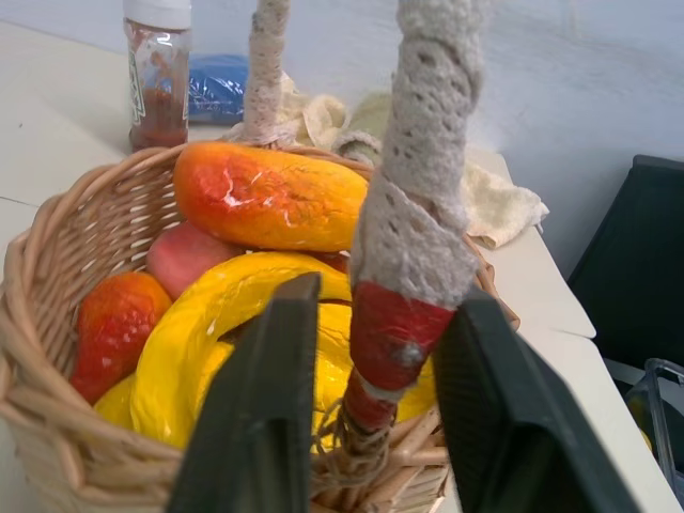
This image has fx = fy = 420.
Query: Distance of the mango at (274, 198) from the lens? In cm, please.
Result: 20.4 centimetres
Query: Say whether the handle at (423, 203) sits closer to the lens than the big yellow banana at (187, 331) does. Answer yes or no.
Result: yes
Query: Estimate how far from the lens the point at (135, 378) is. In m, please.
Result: 0.149 metres
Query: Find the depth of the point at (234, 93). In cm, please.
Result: 46.6 centimetres
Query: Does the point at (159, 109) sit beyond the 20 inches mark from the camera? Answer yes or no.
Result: no
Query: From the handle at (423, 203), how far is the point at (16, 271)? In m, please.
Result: 0.141 metres
